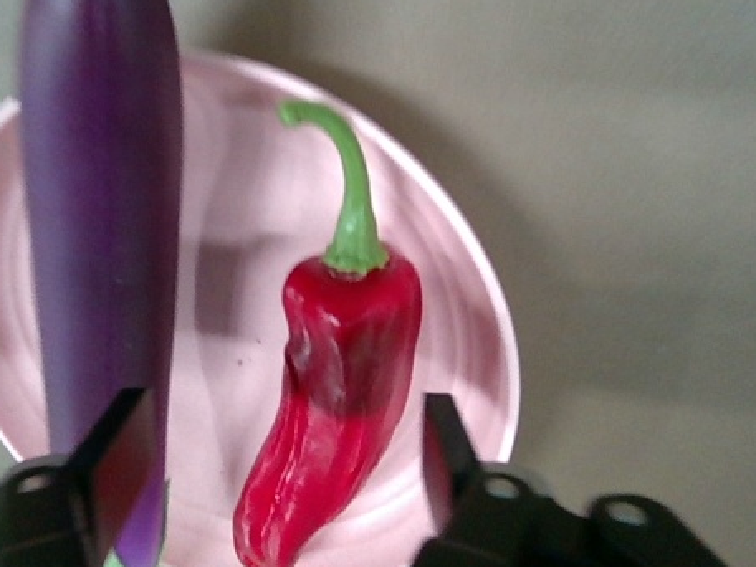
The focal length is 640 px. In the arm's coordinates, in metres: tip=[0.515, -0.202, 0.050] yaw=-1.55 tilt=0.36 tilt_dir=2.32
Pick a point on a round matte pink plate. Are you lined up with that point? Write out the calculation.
Round matte pink plate: at (462, 295)
Going straight down, the gripper lands at: (302, 409)
Error right in the image ≈ 0.041 m
Error up in the image ≈ 0.029 m
Image right, in the arm's axes = (cos(yaw), sin(yaw)) = (cos(-1.55), sin(-1.55)) = (0.021, -1.000)
Image up, in the arm's axes = (-sin(yaw), cos(yaw)) = (1.000, 0.021)
Move = error right × image right + error up × image up = 0.041 × (0.021, -1.000) + 0.029 × (1.000, 0.021) = (0.030, -0.040) m
Goal = tip + move = (0.515, -0.202) + (0.030, -0.040) = (0.545, -0.242) m
Distance to move = √(0.030² + (-0.040)²) = 0.050 m
Lined up (within 0.02 m)? 0.050 ≥ 0.02, so no
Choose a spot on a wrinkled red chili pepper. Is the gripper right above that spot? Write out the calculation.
Wrinkled red chili pepper: at (336, 414)
Going straight down, the gripper lands at: (302, 409)
Error right in the image ≈ 0.010 m
Error up in the image ≈ 0.002 m
Image right, in the arm's axes = (cos(yaw), sin(yaw)) = (cos(-1.55), sin(-1.55)) = (0.021, -1.000)
Image up, in the arm's axes = (-sin(yaw), cos(yaw)) = (1.000, 0.021)
Move = error right × image right + error up × image up = 0.010 × (0.021, -1.000) + 0.002 × (1.000, 0.021) = (0.002, -0.010) m
Goal = tip + move = (0.515, -0.202) + (0.002, -0.010) = (0.517, -0.212) m
Distance to move = √(0.002² + (-0.010)²) = 0.010 m
Lined up (within 0.02 m)? 0.010 < 0.02, so yes
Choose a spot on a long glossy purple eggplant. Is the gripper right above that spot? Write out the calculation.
Long glossy purple eggplant: at (98, 214)
Going straight down, the gripper lands at: (302, 409)
Error right in the image ≈ -0.041 m
Error up in the image ≈ 0.062 m
Image right, in the arm's axes = (cos(yaw), sin(yaw)) = (cos(-1.55), sin(-1.55)) = (0.021, -1.000)
Image up, in the arm's axes = (-sin(yaw), cos(yaw)) = (1.000, 0.021)
Move = error right × image right + error up × image up = -0.041 × (0.021, -1.000) + 0.062 × (1.000, 0.021) = (0.061, 0.042) m
Goal = tip + move = (0.515, -0.202) + (0.061, 0.042) = (0.576, -0.160) m
Distance to move = √(0.061² + 0.042²) = 0.074 m
Lined up (within 0.02 m)? 0.074 ≥ 0.02, so no
